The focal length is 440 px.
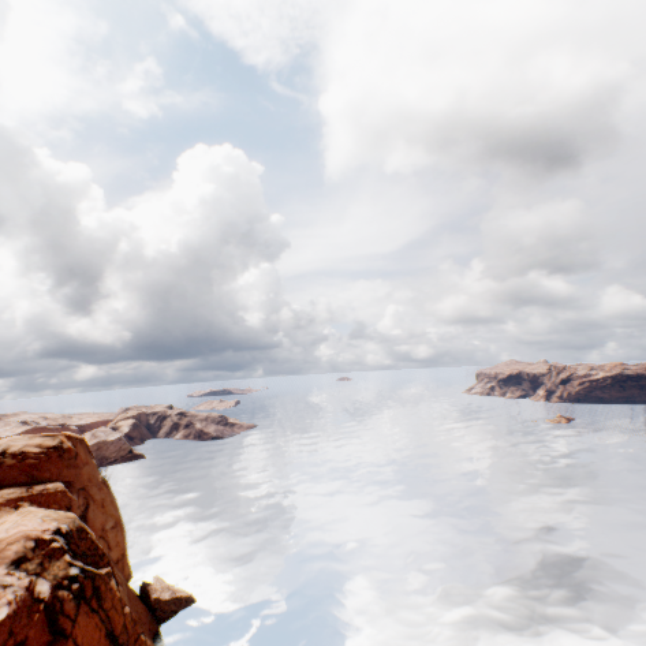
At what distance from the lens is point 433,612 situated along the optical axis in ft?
141

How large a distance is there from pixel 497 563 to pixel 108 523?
156ft

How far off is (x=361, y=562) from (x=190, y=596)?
21.3m

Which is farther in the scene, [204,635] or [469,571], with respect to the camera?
[469,571]

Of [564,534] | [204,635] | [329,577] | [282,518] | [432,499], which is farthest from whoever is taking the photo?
[432,499]

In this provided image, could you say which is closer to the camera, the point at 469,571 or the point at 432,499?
the point at 469,571

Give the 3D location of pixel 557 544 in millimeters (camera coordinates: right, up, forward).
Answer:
(30515, -29456, 57076)

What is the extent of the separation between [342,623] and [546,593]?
22.3 metres

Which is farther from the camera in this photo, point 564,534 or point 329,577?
point 564,534

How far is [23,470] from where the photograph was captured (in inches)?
1684

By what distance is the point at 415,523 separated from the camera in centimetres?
6555

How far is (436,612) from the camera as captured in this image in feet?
141

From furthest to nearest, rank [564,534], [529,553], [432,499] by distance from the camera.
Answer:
[432,499] → [564,534] → [529,553]

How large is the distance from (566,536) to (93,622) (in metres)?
58.9

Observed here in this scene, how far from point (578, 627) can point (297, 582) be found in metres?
28.6

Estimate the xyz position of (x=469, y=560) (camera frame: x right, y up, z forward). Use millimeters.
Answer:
(18021, -30066, 53518)

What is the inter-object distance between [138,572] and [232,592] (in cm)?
1470

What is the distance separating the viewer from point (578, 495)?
74.9 meters

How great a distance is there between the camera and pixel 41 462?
1738 inches

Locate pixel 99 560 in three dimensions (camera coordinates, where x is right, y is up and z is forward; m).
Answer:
(-17.75, -18.96, 32.07)

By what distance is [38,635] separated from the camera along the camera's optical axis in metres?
23.2

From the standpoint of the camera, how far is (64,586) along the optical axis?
26537mm

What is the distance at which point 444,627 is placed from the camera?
4062 centimetres
